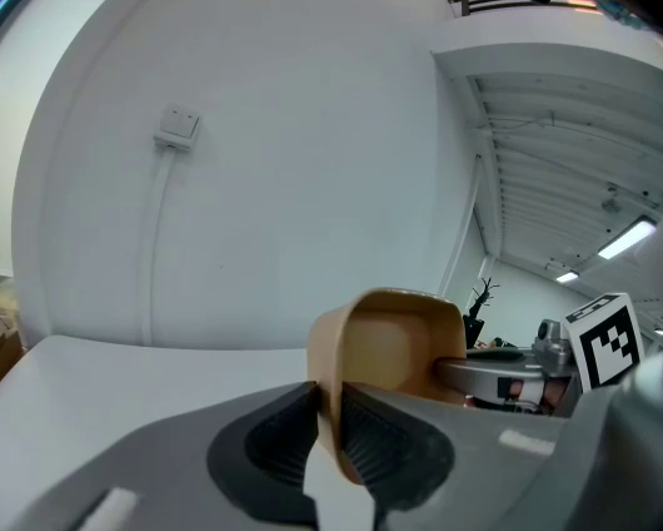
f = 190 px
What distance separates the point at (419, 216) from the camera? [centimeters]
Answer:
It's about 96.6 centimeters away.
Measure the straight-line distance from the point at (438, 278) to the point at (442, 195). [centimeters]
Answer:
Looks like 68.8 centimeters.
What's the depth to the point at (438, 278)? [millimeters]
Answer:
1468 millimeters from the camera.
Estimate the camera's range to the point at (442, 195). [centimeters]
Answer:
Roughly 110.3 centimeters from the viewpoint.
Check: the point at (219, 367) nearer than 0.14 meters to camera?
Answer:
nope
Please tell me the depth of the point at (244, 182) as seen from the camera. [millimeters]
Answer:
414 millimeters, roughly.
